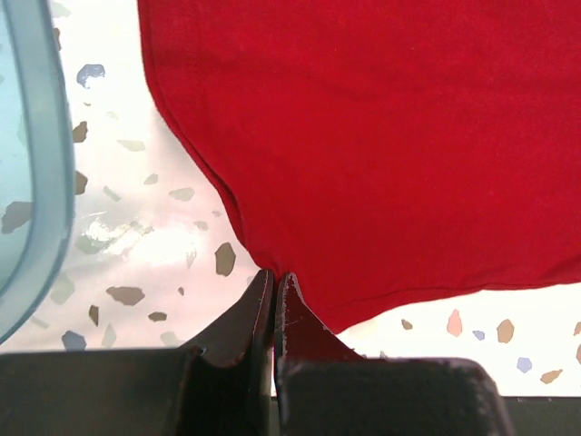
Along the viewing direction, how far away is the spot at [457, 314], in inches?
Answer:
It's 9.5 inches away.
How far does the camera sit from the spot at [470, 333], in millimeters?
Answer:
Depth: 246 millimeters.
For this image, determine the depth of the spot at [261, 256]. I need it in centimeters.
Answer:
Somewhere near 21.3 centimeters.
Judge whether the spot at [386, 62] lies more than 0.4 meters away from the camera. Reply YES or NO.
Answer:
NO
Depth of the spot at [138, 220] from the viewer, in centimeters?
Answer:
The spot at [138, 220] sits about 20.3 centimeters away.
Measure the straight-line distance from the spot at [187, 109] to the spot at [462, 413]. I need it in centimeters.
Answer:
Around 19.7 centimeters, point to point.
